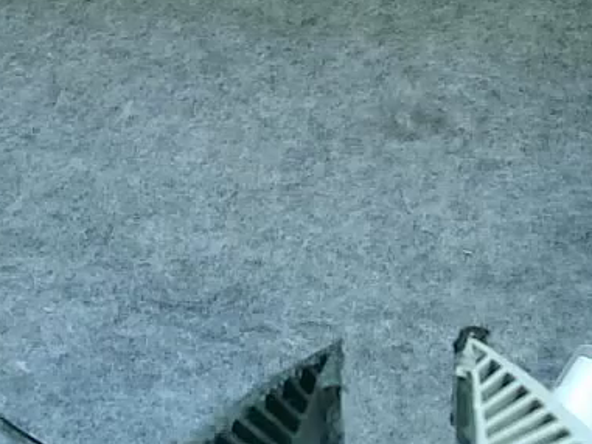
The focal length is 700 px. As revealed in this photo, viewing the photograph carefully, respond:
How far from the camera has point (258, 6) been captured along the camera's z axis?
1.026 feet

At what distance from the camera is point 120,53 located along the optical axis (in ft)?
1.02

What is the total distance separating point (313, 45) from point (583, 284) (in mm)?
147

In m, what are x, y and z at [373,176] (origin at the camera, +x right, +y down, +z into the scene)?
(0.028, -0.017, 0.256)

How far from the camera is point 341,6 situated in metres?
0.30

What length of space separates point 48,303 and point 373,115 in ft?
0.45

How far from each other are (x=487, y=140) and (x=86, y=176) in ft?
0.50

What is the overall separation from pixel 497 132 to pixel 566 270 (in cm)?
6.1

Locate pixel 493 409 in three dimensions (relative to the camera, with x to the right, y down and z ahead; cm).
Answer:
(3.0, 2.9, 10.4)

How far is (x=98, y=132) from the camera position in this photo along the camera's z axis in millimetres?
289

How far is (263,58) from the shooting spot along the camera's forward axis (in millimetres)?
296

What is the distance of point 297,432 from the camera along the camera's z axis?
0.353ft

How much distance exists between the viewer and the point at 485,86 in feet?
0.89

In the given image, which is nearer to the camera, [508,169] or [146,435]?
[146,435]

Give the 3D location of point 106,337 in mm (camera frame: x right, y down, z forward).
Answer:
(-63, 39, 240)

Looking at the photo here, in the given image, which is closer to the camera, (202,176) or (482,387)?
(482,387)

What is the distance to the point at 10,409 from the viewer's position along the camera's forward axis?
0.763ft

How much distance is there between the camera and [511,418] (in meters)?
0.10

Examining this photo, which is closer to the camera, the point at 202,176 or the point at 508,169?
the point at 508,169

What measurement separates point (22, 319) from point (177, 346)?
0.187 ft

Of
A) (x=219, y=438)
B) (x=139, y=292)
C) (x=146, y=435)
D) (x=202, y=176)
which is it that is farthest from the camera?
(x=202, y=176)

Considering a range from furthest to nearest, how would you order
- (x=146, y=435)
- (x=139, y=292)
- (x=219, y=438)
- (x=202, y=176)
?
(x=202, y=176) → (x=139, y=292) → (x=146, y=435) → (x=219, y=438)

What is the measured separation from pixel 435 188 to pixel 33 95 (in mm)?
172
